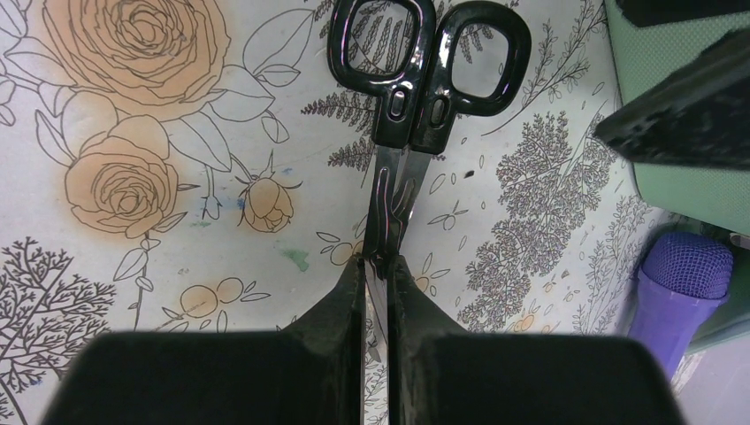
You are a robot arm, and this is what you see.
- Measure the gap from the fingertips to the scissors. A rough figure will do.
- 63 millimeters
